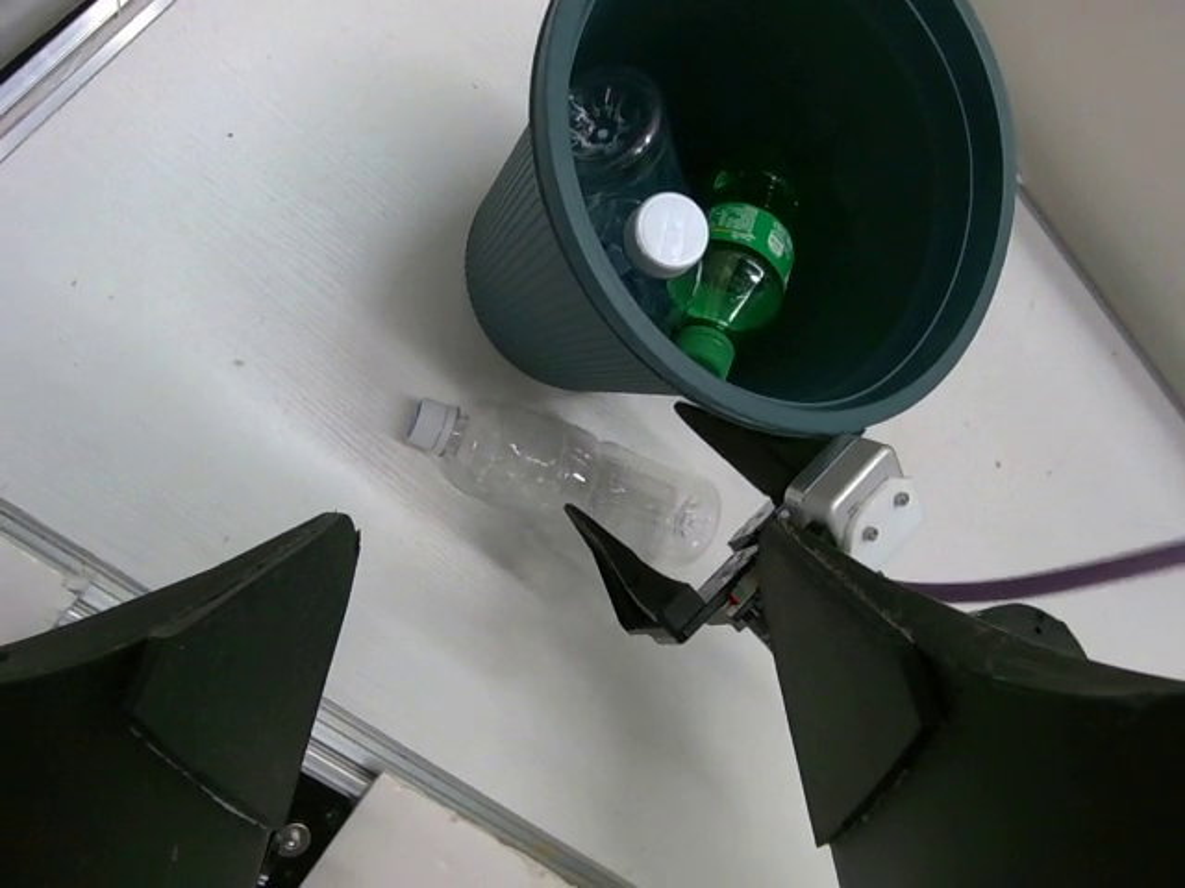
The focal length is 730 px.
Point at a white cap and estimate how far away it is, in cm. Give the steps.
Location: (669, 226)
Endpoints: (636, 267), (697, 205)
Apparent span = sqrt((697 - 636)**2 + (267 - 205)**2) = 87 px
True span ~ 3.5 cm
Distance = focal length * true span / apparent span = 730 * 3.5 / 87 = 29.4 cm
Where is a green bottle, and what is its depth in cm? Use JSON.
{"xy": [734, 291], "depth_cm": 36.1}
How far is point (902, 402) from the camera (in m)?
0.30
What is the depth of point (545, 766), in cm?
50.6
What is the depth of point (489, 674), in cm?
49.1
